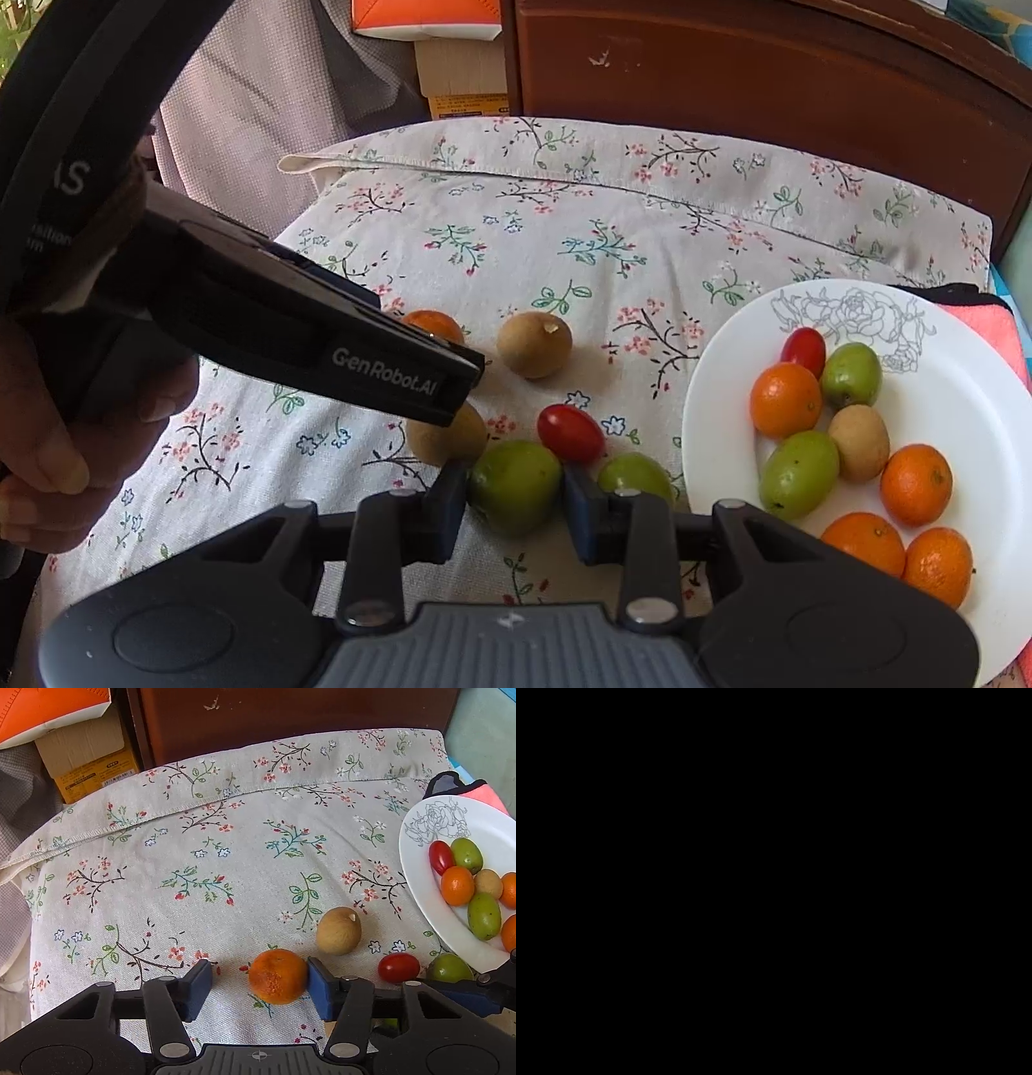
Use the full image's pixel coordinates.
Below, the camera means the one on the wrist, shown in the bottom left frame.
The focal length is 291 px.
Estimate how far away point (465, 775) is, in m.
0.333
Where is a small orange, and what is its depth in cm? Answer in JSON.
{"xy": [278, 976], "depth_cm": 13.7}
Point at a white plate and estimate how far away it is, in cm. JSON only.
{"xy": [493, 829], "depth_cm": 22.8}
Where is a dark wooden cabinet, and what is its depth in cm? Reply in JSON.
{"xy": [292, 693], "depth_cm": 23.9}
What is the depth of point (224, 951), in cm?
17.5
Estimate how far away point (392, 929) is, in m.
0.183
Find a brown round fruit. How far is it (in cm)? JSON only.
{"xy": [339, 930], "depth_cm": 15.5}
